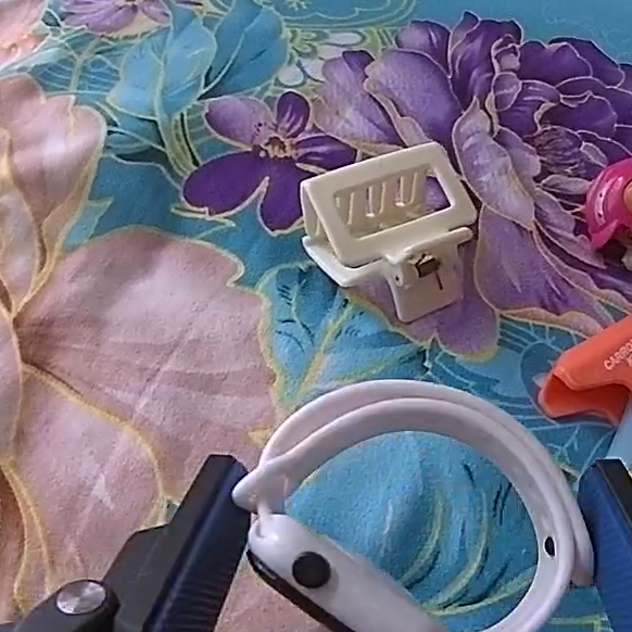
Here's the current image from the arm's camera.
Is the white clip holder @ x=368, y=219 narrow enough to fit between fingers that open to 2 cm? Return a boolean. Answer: false
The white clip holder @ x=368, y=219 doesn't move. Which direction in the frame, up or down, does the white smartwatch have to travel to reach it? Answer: up
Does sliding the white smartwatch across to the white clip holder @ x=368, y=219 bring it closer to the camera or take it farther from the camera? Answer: farther
